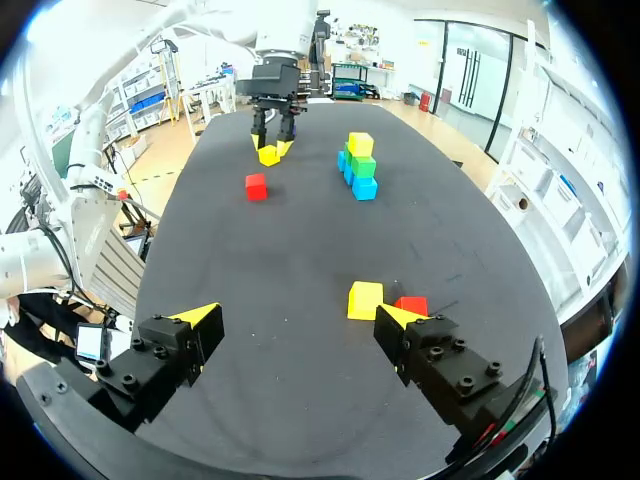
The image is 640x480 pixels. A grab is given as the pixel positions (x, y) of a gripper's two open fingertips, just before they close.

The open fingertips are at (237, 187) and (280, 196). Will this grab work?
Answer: Yes

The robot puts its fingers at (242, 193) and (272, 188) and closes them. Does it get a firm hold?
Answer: Yes

